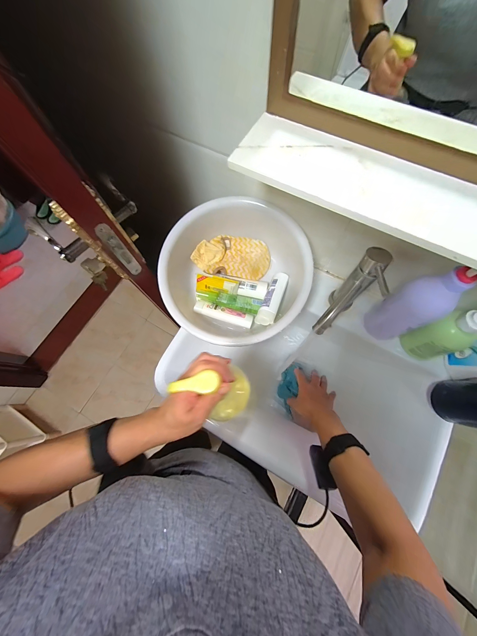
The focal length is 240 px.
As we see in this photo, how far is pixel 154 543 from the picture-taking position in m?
0.198

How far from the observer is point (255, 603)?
17.5cm

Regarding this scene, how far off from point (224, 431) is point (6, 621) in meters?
0.381

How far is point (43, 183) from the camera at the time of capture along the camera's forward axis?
268 mm

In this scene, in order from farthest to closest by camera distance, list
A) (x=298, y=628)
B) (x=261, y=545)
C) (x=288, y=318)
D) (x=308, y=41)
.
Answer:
(x=308, y=41) → (x=288, y=318) → (x=261, y=545) → (x=298, y=628)

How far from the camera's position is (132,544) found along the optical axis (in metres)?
0.192

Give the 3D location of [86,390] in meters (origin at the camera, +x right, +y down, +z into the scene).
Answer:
(-0.857, 0.409, 1.345)

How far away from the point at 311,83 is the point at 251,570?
580 mm

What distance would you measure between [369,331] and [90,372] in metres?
1.461

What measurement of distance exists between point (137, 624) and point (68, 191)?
411 millimetres

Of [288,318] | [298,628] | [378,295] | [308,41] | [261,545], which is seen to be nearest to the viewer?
[298,628]

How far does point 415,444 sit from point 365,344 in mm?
254

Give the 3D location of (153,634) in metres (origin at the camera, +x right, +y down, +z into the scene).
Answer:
(-0.055, 0.205, 0.155)

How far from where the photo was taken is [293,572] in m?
0.196

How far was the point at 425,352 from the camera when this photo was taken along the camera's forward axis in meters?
0.487

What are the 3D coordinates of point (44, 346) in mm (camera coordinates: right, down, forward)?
(-1157, 169, 1420)

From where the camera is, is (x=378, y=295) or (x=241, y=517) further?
(x=378, y=295)

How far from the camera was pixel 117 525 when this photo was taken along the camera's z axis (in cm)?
19.8

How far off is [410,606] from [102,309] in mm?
1628

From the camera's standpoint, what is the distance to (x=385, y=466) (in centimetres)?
53.0

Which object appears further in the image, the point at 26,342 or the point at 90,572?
the point at 26,342

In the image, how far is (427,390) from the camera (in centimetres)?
52.4
